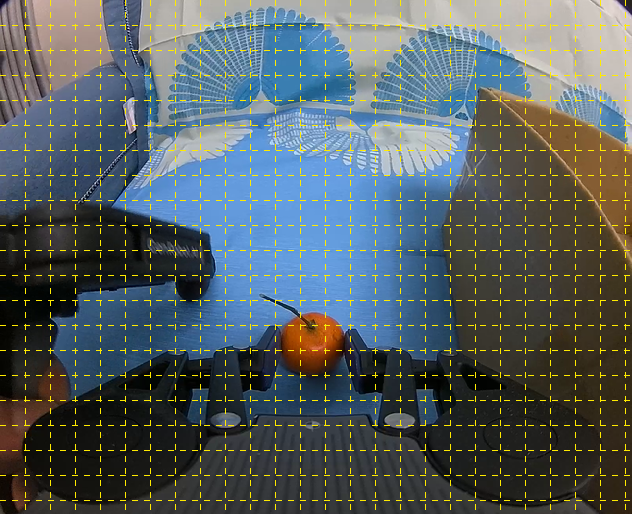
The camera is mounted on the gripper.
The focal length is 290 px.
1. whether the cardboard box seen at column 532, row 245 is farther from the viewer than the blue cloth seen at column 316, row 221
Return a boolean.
false
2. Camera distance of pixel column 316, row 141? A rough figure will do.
~34 cm
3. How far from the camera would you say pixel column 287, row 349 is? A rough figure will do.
~13 cm
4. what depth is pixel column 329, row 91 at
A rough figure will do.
~35 cm
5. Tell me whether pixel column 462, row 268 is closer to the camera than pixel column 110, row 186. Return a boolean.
true
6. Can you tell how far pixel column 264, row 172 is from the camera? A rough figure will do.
~30 cm
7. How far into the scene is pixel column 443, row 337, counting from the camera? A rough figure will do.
~18 cm
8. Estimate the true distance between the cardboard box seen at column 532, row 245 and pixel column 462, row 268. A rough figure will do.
~8 cm
